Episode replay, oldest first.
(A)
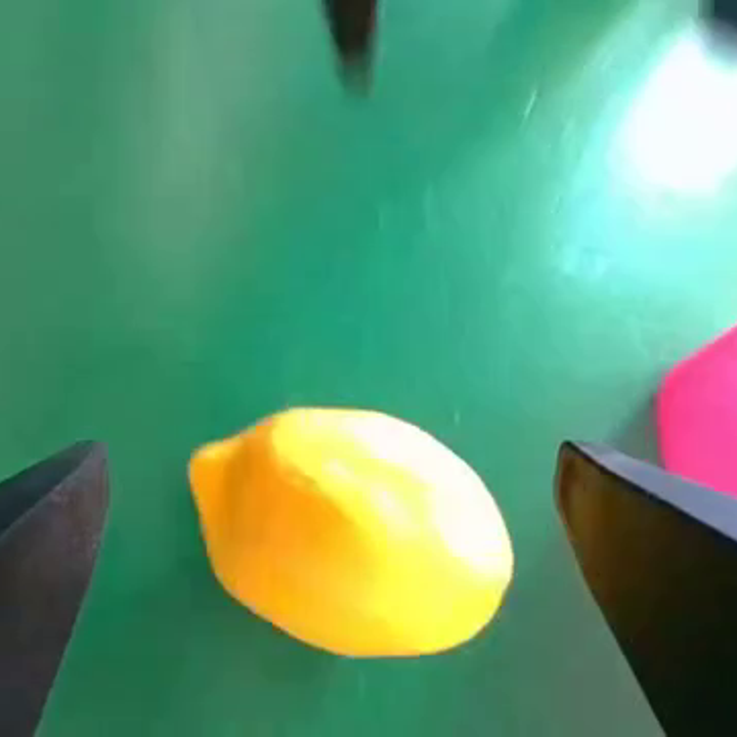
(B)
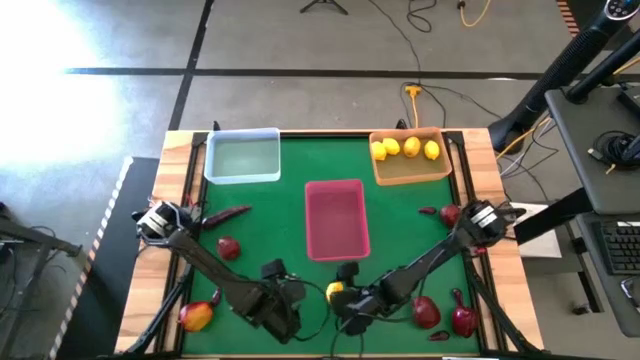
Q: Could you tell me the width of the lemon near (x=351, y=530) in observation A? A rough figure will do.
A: The breadth of the lemon near (x=351, y=530) in observation A is about 60 mm.
